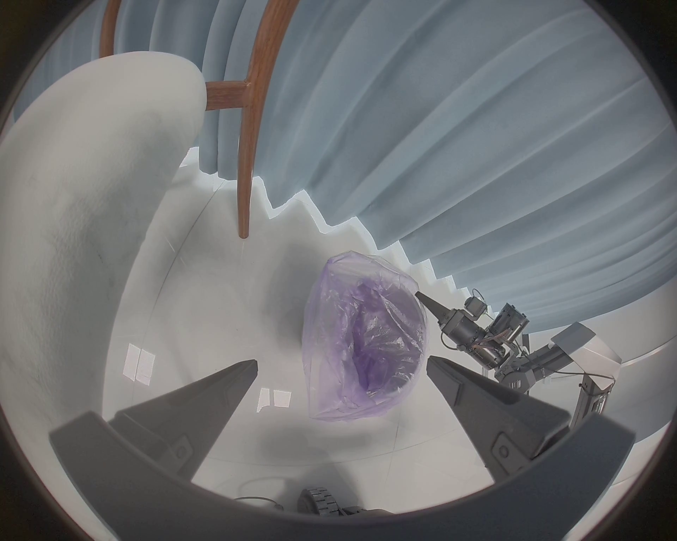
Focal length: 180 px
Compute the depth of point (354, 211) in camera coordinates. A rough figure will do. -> About 58 centimetres
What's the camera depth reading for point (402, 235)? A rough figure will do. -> About 58 centimetres
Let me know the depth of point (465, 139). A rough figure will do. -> About 31 centimetres
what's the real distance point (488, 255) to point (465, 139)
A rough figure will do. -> About 46 centimetres
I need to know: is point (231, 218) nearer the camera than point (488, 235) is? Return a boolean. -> True
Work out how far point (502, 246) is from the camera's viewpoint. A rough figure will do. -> About 53 centimetres
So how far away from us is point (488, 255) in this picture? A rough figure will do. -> About 58 centimetres
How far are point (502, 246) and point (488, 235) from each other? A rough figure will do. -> About 7 centimetres
